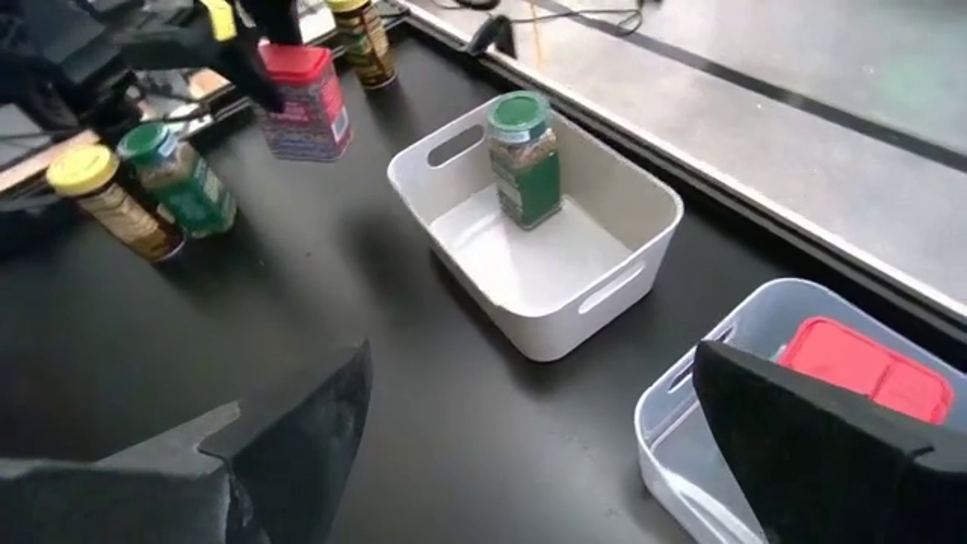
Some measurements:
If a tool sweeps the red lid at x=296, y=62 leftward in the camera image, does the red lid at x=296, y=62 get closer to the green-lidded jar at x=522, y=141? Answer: no
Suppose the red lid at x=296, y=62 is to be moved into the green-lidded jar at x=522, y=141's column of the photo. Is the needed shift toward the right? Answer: yes
